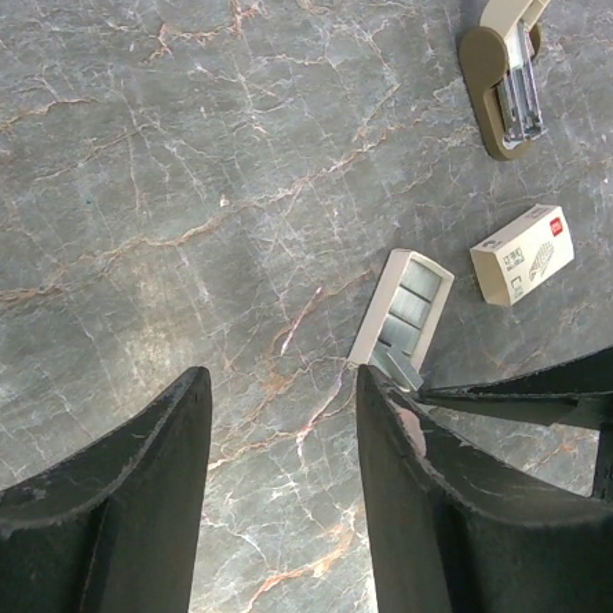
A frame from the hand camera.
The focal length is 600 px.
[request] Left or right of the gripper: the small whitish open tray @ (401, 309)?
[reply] right
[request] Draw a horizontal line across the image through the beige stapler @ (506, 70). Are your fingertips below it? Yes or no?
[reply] Yes.
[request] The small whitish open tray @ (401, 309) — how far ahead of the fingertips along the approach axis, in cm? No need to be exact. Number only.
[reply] 8
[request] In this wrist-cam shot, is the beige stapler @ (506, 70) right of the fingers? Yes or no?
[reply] Yes.
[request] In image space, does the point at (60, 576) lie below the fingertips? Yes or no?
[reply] Yes.
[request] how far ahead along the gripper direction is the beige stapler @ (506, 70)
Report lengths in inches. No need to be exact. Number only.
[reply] 7
